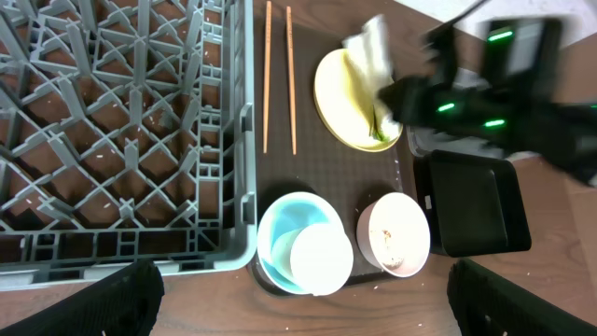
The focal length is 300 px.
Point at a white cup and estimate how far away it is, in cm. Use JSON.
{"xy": [312, 251], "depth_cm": 32.2}
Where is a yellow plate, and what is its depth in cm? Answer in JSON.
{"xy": [342, 102], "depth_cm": 50.4}
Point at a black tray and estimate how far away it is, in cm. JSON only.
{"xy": [337, 172], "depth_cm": 46.9}
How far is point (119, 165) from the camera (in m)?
0.33
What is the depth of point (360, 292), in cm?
44.3
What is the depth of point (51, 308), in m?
0.06
